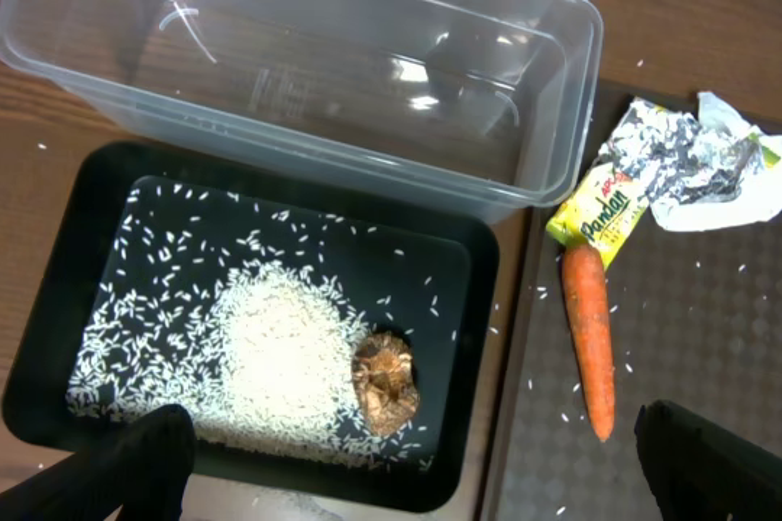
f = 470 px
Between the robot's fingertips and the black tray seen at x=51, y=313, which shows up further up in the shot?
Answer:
the black tray seen at x=51, y=313
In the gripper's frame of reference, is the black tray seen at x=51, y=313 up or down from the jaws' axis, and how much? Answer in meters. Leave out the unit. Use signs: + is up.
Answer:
-0.082
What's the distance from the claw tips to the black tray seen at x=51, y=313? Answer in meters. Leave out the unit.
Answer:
0.293
